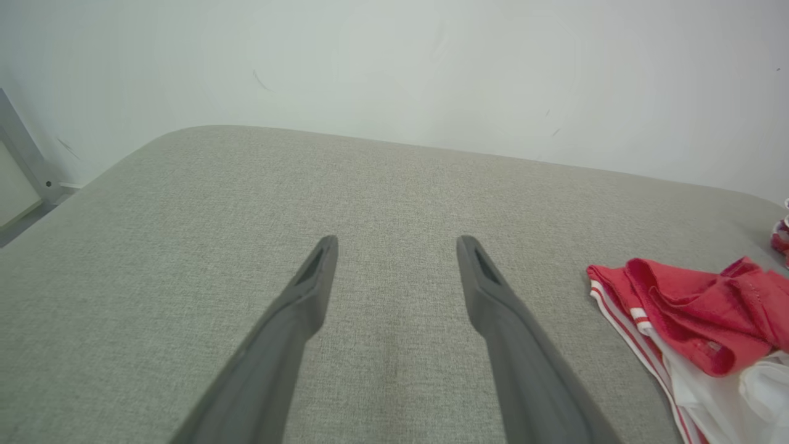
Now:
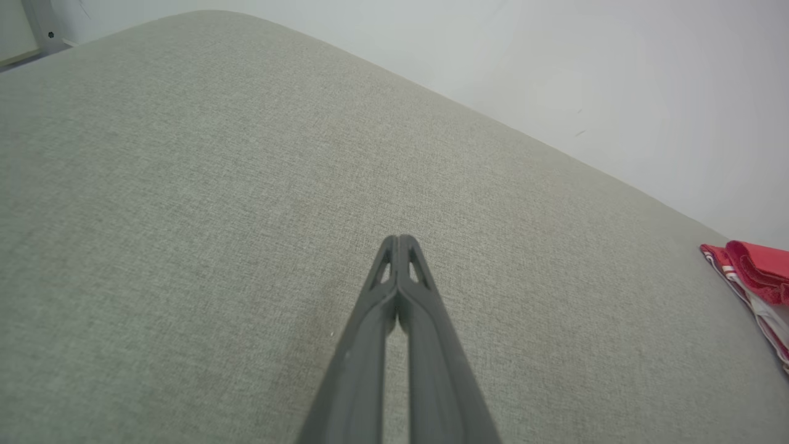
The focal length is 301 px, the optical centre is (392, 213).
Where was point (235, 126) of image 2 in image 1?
[194, 256]
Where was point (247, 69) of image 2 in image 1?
[204, 189]
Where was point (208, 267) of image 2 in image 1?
[178, 420]
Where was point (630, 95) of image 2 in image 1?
[591, 85]
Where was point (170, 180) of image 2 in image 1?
[136, 335]
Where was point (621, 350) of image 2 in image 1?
[634, 384]
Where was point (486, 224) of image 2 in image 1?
[457, 282]
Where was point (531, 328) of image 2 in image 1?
hidden
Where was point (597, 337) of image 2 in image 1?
[603, 377]
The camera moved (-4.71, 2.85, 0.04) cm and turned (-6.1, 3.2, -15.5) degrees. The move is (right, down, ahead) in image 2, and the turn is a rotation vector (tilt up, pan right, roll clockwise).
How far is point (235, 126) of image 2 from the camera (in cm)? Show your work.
In image 1: (194, 256)
Lens distortion: small
Without the rotation = (194, 256) rotated by (6.1, -3.2, 15.5) degrees = (169, 166)
Parallax in x = 169 − 235 = -66 px
Pixels from centre = 169 − 392 = -223 px
Depth = (focal length × move right − pixels from centre × move ahead) / parallax = (301 × (-4.71) − (-223) × 0.04) / (-66) = (-1417.71 − (-8.92)) / (-66) = -1408.79 / (-66) = 21.3 cm
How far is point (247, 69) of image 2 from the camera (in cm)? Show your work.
In image 1: (204, 189)
Lens distortion: small
Without the rotation = (204, 189) rotated by (6.1, -3.2, 15.5) degrees = (194, 100)
Parallax in x = 194 − 247 = -53 px
Pixels from centre = 194 − 392 = -198 px
Depth = (focal length × move right − pixels from centre × move ahead) / parallax = (301 × (-4.71) − (-198) × 0.04) / (-53) = (-1417.71 − (-7.92)) / (-53) = -1409.79 / (-53) = 26.6 cm
